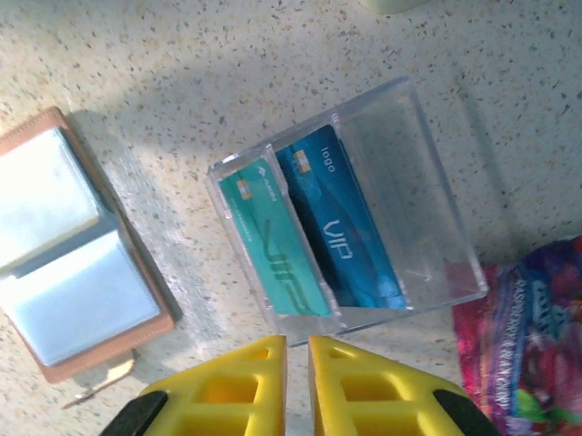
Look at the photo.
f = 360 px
Query: If a hook dragged the purple snack packet at 527,337 horizontally until it reached the nearer side edge of the picture, would it move left or right?
1) left
2) right
Result: 2) right
Query: Would swinging the camera left bring the purple snack packet at 527,337 closer to the middle of the image?
1) yes
2) no
Result: 2) no
